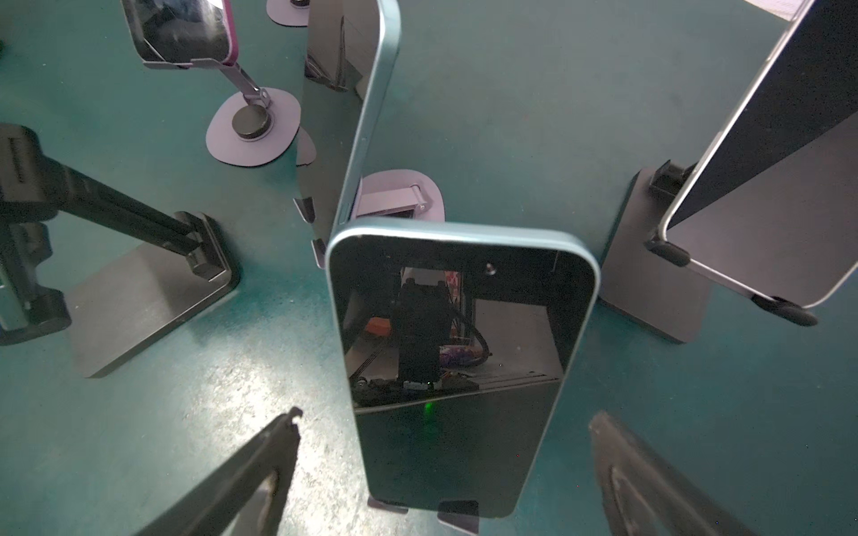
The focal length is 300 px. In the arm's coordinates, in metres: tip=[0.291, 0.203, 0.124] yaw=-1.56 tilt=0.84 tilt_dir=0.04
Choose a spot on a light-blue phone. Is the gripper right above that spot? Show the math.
Light-blue phone: pixel (459, 353)
Where the gripper would land: (443, 424)
Offset right in the picture ≈ 0.006 m
Offset up in the picture ≈ 0.021 m
Picture right, in the arm's axes = (cos(yaw), sin(yaw)) = (cos(-1.56), sin(-1.56)) = (0.011, -1.000)
Picture up, in the arm's axes = (-sin(yaw), cos(yaw)) = (1.000, 0.011)
Move = offset right × picture right + offset up × picture up = 0.006 × (0.011, -1.000) + 0.021 × (1.000, 0.011) = (0.021, -0.006) m
Goal = tip + move = (0.291, 0.203) + (0.021, -0.006) = (0.312, 0.197) m
Length of the move = √(0.021² + (-0.006)²) = 0.022 m
Lined up (within 0.02 m)? 0.022 ≥ 0.02, so no
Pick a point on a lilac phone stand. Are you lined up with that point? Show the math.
Lilac phone stand: pixel (457, 514)
Where the gripper would land: (443, 424)
Offset right in the picture ≈ 0.005 m
Offset up in the picture ≈ -0.043 m
Picture right, in the arm's axes = (cos(yaw), sin(yaw)) = (cos(-1.56), sin(-1.56)) = (0.011, -1.000)
Picture up, in the arm's axes = (-sin(yaw), cos(yaw)) = (1.000, 0.011)
Move = offset right × picture right + offset up × picture up = 0.005 × (0.011, -1.000) + (-0.043) × (1.000, 0.011) = (-0.043, -0.005) m
Goal = tip + move = (0.291, 0.203) + (-0.043, -0.005) = (0.248, 0.198) m
Length of the move = √((-0.043)² + (-0.005)²) = 0.043 m
Lined up (within 0.02 m)? 0.043 ≥ 0.02, so no
